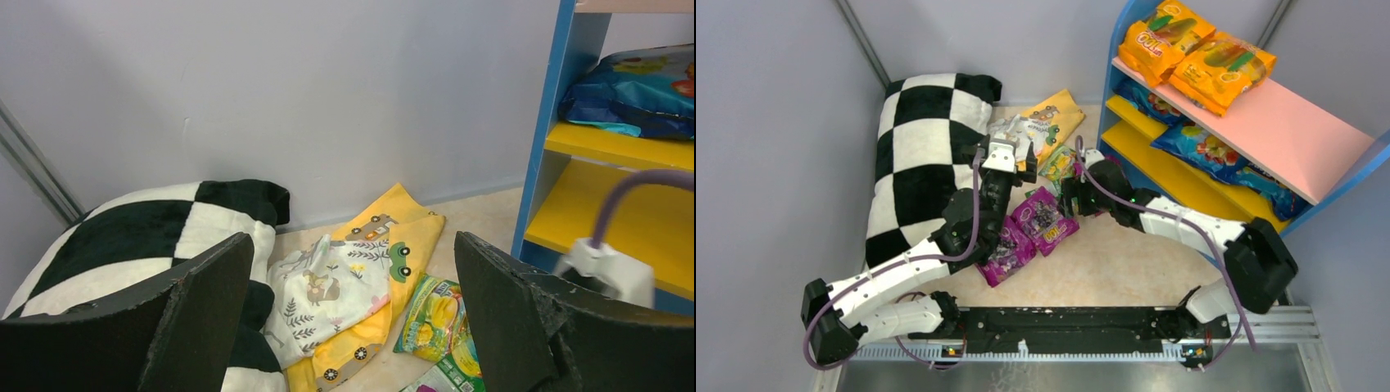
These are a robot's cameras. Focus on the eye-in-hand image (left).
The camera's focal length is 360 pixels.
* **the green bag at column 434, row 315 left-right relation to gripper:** Right.
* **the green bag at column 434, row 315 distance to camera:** 0.496 m.
